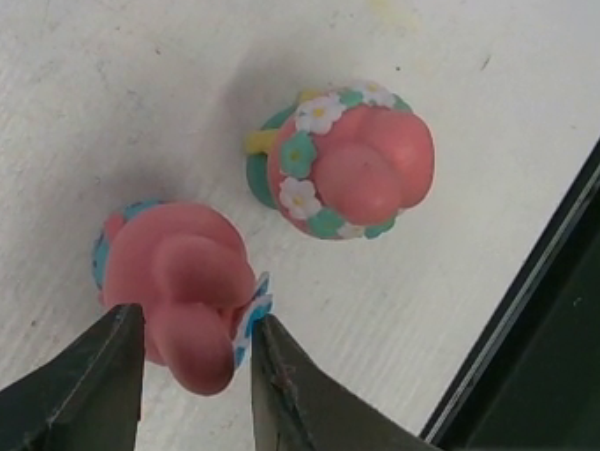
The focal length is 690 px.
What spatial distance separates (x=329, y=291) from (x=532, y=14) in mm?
120

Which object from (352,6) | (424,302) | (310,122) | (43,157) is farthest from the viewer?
(424,302)

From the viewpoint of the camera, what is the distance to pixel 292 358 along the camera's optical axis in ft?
0.37

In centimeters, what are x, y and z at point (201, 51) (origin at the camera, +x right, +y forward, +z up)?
(-3.1, 21.4, 5.4)

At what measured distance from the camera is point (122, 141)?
0.21m

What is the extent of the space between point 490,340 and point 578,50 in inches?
4.32

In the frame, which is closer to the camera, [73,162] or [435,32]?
[73,162]

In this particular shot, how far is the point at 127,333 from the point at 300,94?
12.3 centimetres

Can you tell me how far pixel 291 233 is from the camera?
23.2 cm

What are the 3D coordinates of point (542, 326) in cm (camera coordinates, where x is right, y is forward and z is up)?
(9.1, 27.2, -3.8)

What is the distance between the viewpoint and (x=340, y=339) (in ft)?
0.80

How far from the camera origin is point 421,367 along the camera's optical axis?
0.837 ft

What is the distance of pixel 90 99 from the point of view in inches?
8.03

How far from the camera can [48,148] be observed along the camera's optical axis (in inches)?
7.91

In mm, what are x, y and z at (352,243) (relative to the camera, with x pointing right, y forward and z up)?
(17, 240, -6)

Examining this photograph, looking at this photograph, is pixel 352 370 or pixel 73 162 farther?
pixel 352 370

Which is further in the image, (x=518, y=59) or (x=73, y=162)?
(x=518, y=59)

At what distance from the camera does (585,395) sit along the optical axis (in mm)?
282

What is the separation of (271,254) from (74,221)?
6.5 cm

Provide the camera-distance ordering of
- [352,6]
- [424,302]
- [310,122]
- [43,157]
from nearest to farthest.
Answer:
[310,122] < [43,157] < [352,6] < [424,302]

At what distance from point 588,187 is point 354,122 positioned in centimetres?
13.4

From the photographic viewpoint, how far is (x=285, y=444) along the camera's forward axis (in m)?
0.08

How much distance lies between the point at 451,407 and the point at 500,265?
0.06 metres
